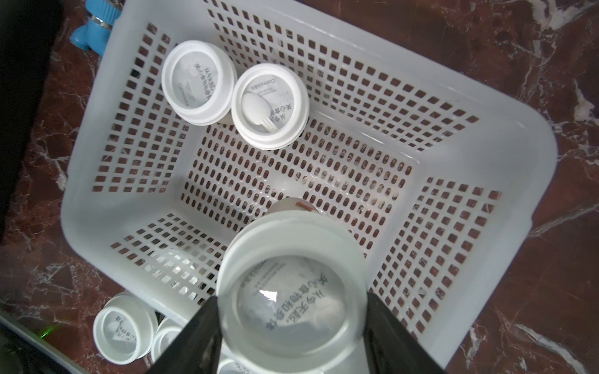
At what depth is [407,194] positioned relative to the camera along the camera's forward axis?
0.24 metres

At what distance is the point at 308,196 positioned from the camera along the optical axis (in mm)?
265

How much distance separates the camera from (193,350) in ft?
0.21

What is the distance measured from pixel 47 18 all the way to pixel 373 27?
1.464 ft

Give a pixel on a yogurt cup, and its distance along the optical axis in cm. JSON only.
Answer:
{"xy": [292, 253], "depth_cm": 8.2}

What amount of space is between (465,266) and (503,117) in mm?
103

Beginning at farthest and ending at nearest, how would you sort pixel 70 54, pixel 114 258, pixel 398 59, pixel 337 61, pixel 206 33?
1. pixel 70 54
2. pixel 206 33
3. pixel 114 258
4. pixel 337 61
5. pixel 398 59

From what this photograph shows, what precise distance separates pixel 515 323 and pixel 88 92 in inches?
24.82

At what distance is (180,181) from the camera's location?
0.946 feet

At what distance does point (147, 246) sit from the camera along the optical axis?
22.6 centimetres

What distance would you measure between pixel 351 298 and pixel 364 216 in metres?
0.18

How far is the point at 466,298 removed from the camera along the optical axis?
0.15 metres

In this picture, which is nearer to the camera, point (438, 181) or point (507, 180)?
point (507, 180)

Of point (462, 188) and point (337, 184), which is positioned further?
point (337, 184)

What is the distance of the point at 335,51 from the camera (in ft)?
0.55

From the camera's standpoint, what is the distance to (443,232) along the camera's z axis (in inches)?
7.50

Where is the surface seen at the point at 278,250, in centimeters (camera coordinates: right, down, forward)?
(-0.6, 2.4, 8.2)

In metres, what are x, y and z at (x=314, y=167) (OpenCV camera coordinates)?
(0.026, -0.019, 0.261)

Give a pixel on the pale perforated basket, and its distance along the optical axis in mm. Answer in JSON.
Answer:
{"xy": [505, 136], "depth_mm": 152}
